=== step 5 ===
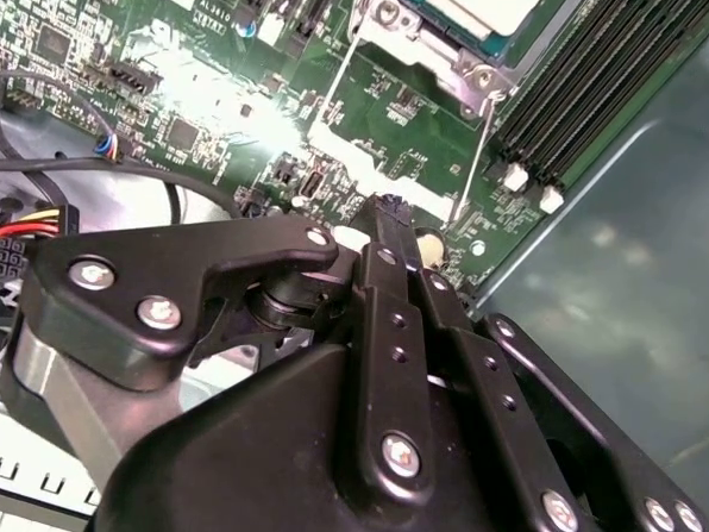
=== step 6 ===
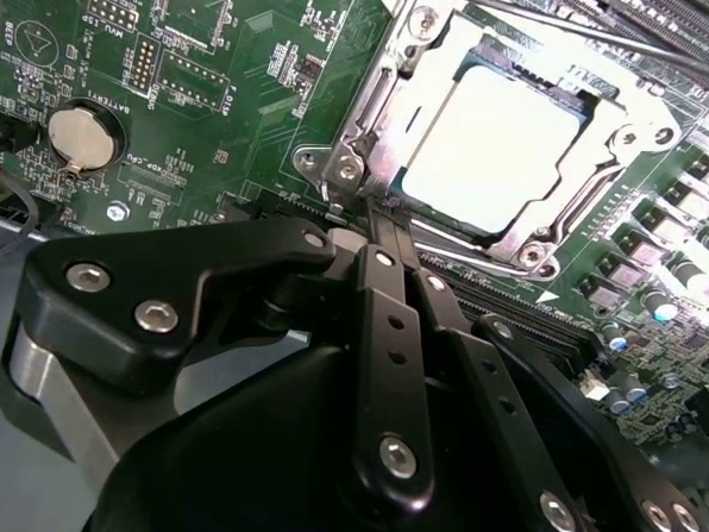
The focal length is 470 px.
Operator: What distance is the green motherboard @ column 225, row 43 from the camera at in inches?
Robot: 5 inches.
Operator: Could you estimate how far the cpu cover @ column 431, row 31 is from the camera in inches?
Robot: 5 inches.
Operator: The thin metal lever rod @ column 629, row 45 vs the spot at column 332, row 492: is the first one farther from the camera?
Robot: Yep.
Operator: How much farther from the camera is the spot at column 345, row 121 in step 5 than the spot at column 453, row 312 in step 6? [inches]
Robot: 3 inches.
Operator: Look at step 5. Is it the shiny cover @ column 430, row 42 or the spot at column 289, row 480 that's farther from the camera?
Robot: The shiny cover @ column 430, row 42.
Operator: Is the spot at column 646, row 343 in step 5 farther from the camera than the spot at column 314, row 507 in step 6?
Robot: Yep.
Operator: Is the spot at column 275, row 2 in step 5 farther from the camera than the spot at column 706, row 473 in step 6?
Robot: Nope.
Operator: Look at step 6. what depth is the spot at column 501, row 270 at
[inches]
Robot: 7 inches.
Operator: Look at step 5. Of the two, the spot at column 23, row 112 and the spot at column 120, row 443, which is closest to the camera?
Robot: The spot at column 120, row 443.
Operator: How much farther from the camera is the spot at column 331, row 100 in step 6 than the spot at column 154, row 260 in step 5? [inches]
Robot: 2 inches.
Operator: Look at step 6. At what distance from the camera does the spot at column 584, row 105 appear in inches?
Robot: 5 inches.
